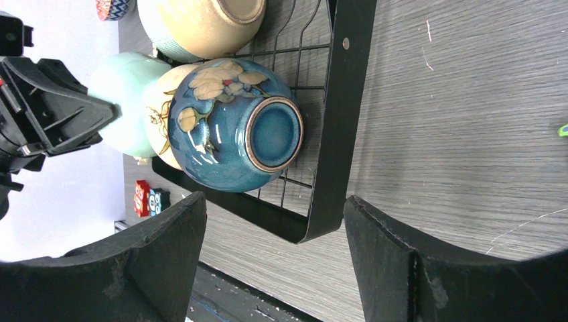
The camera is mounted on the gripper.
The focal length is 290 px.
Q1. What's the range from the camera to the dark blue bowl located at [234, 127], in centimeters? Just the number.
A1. 20.9

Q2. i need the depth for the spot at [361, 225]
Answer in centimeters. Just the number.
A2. 11.7

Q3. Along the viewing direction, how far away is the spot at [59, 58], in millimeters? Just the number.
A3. 695

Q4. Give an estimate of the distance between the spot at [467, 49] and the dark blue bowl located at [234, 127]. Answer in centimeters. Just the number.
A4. 17.1

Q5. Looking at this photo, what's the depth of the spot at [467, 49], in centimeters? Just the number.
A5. 19.8

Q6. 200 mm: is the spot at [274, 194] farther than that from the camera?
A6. yes

